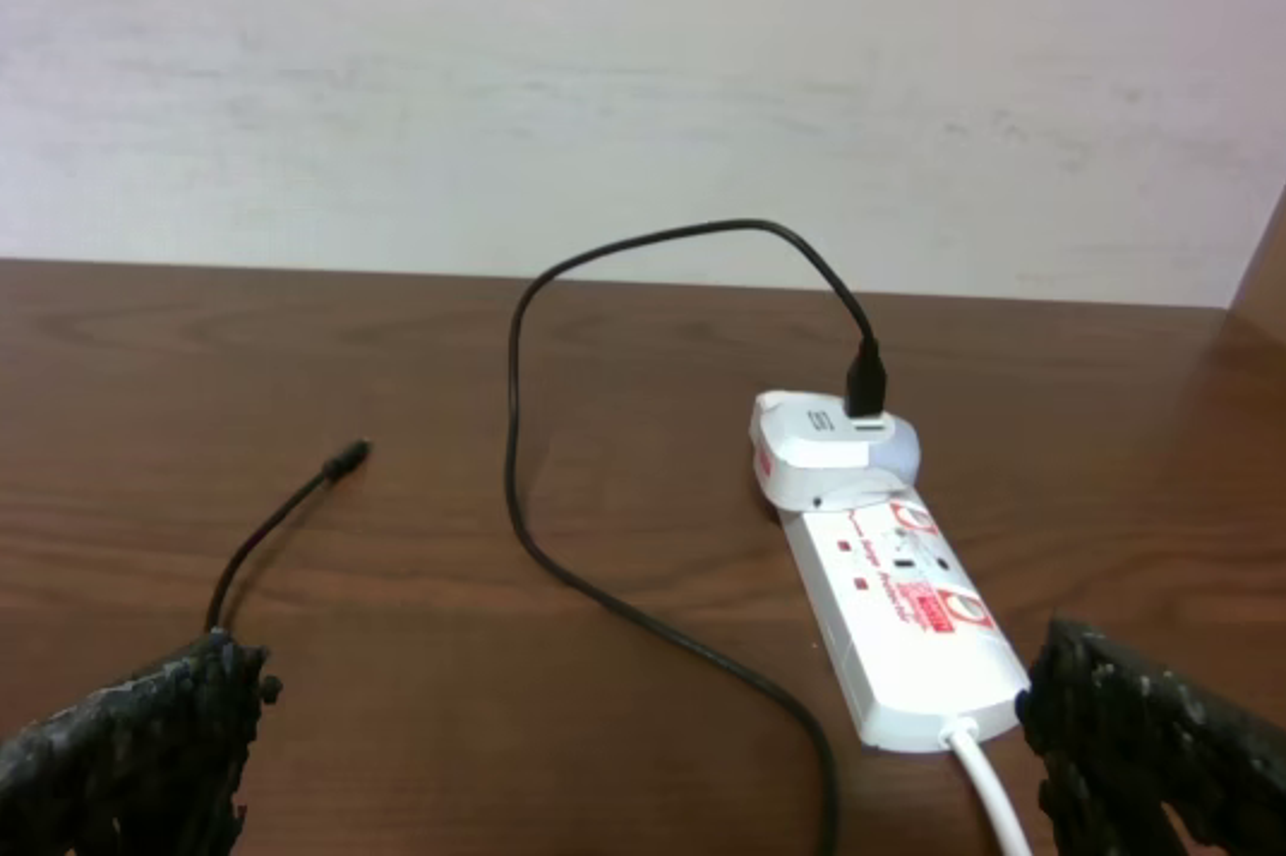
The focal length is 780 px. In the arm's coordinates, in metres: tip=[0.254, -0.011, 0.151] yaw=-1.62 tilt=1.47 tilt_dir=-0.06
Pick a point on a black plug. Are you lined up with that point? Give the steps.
Black plug: at (867, 375)
Spot straight below the gripper: below the picture
Error right in the picture ≈ 0.108 m
Error up in the picture ≈ 0.240 m
Picture right, in the arm's axes = (cos(yaw), sin(yaw)) = (cos(-1.62), sin(-1.62)) = (-0.049, -0.999)
Picture up, in the arm's axes = (-sin(yaw), cos(yaw)) = (0.999, -0.049)
Move = error right × picture right + error up × picture up = 0.108 × (-0.049, -0.999) + 0.240 × (0.999, -0.049) = (0.234, -0.120) m
Goal = tip + move = (0.254, -0.011) + (0.234, -0.120) = (0.488, -0.131) m
Distance to move = √(0.234² + (-0.120)²) = 0.263 m
Lined up (within 0.02 m)? 0.263 ≥ 0.02, so no
